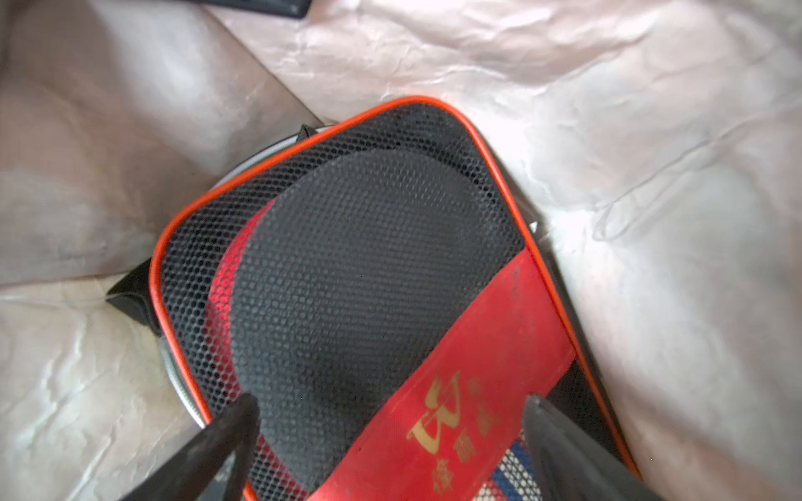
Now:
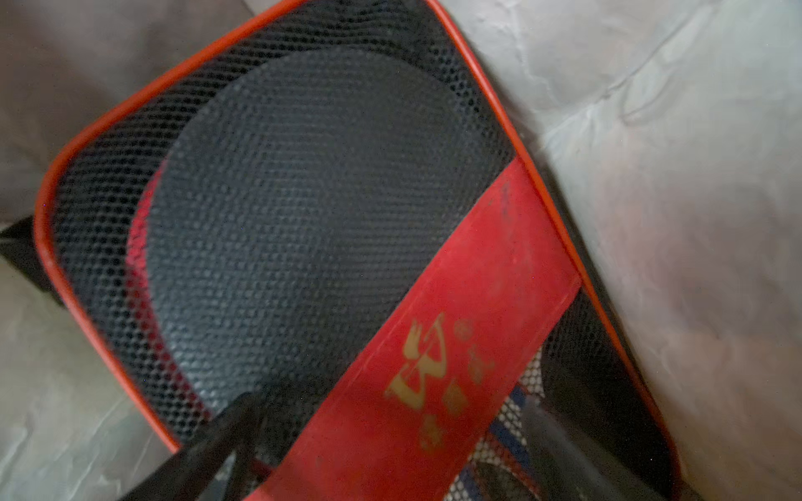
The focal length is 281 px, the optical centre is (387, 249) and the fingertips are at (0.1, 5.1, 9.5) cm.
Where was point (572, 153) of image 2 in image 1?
[569, 250]
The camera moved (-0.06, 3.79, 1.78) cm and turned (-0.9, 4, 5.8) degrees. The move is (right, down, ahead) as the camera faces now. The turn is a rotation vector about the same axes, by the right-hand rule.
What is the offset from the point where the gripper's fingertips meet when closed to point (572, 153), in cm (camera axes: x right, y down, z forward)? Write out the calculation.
Same point in image 1: (569, 250)
Lens distortion: small, but non-square pixels can throw off triangulation
Estimated depth: about 12.6 cm
Right of the camera: about 8.3 cm
Down from the camera: about -4.0 cm
From the fingertips = (right, down, depth) - fingertips = (8.3, -4.0, 12.6) - (0.1, 5.1, 9.5) = (8.2, -9.1, 3.1) cm
Is that point where the fingertips would close? no
